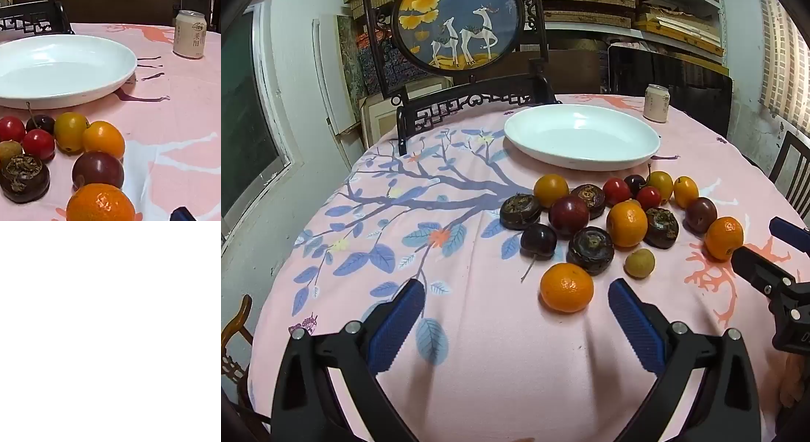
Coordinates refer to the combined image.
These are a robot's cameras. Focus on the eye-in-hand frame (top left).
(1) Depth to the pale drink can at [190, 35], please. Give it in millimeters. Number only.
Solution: 461
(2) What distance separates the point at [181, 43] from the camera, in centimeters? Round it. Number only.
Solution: 48
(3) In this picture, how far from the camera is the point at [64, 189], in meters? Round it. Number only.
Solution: 0.20
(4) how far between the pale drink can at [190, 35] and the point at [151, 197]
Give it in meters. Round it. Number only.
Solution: 0.37
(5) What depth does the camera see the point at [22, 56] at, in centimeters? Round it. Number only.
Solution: 43
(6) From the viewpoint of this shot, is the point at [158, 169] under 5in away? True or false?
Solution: false
